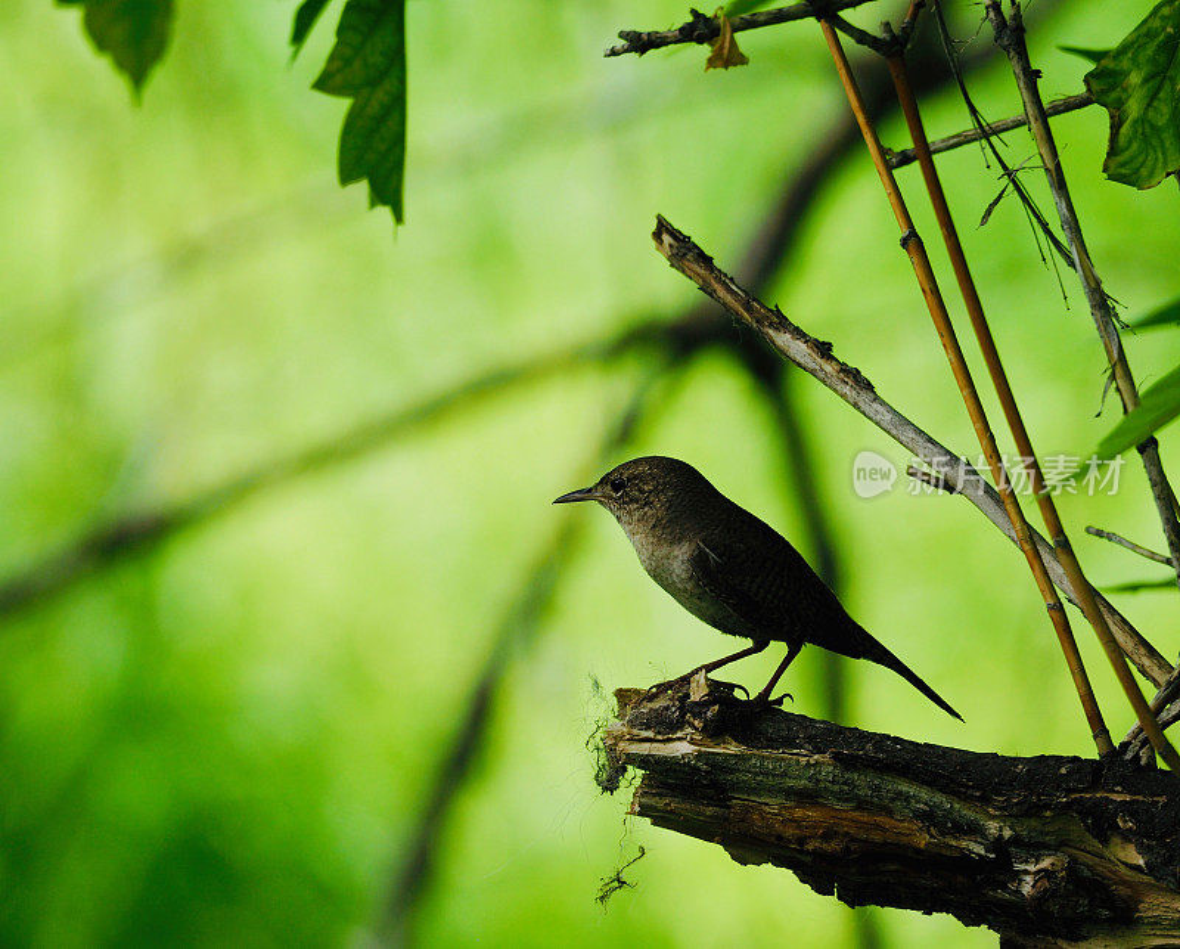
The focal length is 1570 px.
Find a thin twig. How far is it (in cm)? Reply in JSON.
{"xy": [968, 380], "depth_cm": 33.9}
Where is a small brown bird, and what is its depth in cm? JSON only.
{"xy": [730, 567], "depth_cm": 43.3}
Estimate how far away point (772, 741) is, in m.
0.388
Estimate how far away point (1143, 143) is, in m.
0.332
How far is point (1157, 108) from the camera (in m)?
0.332
